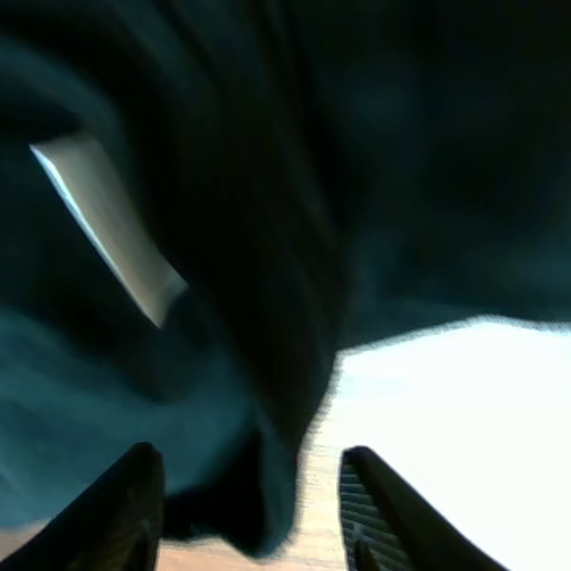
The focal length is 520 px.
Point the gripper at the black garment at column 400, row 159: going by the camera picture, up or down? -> up
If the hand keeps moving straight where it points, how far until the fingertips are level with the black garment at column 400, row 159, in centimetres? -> 2.9
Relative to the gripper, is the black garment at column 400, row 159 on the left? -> no
